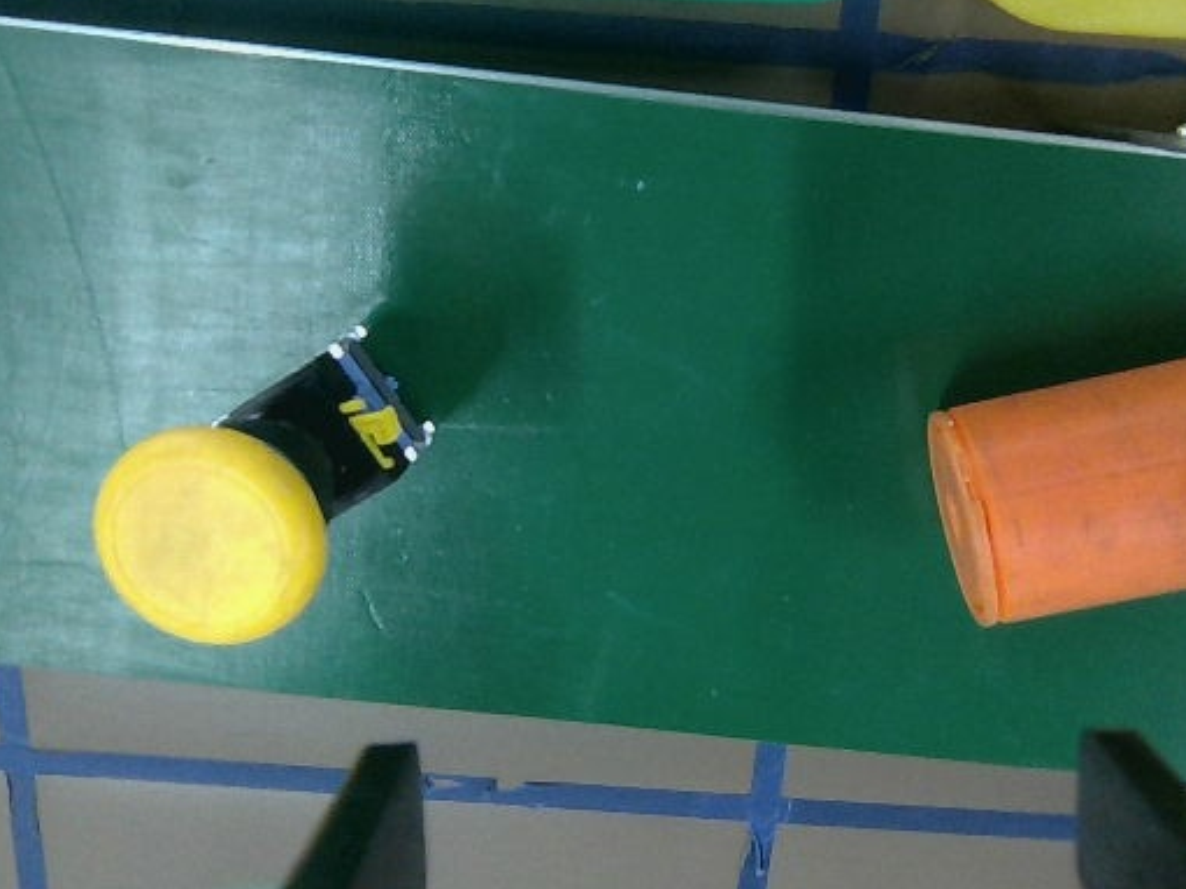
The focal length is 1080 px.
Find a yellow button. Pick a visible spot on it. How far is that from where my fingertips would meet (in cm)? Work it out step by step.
Where the fingertips would meet: at (742, 760), depth ~ 16.0 cm
Yellow button: at (210, 531), depth ~ 18.8 cm
Forward = object depth - fingertip depth = 18.8 - 16.0 = 2.8 cm
Right of the fingertips ~ -9.0 cm
Down from the fingertips ~ -3.0 cm
Straight-line distance = sqrt(forward**2 + right**2 + down**2) = sqrt(2.8**2 + (-9.0)**2 + (-3.0)**2) = 9.9 cm
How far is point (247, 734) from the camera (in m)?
0.350
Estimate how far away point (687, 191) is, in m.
0.229
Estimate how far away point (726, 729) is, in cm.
26.3
